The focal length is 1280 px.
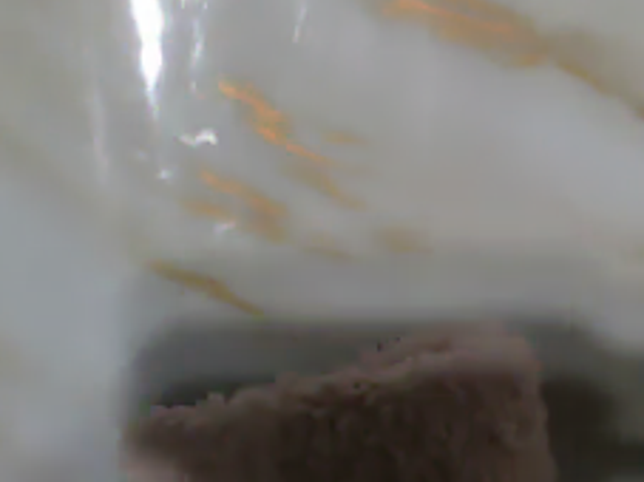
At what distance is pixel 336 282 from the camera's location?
0.269 metres

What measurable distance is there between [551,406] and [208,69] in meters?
0.101

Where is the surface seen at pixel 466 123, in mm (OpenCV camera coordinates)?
(29, -24, 270)

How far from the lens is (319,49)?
0.267m

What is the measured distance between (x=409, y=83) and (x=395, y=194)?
0.075ft

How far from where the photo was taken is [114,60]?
262 millimetres

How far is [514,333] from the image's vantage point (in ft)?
0.897

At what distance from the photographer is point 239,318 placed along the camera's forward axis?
0.267m

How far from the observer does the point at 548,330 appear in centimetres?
27.4

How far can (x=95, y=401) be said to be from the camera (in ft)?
0.869

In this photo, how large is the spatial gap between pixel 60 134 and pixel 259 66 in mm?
43

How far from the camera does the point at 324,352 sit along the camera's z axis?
0.270m

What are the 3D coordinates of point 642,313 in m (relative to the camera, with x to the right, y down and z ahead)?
(0.066, 0.015, 0.276)

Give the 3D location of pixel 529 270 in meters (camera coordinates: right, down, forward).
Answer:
(0.043, 0.006, 0.273)

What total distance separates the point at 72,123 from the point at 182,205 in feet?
0.093

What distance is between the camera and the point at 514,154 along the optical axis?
27.2 cm

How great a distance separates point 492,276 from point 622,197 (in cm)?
3.1
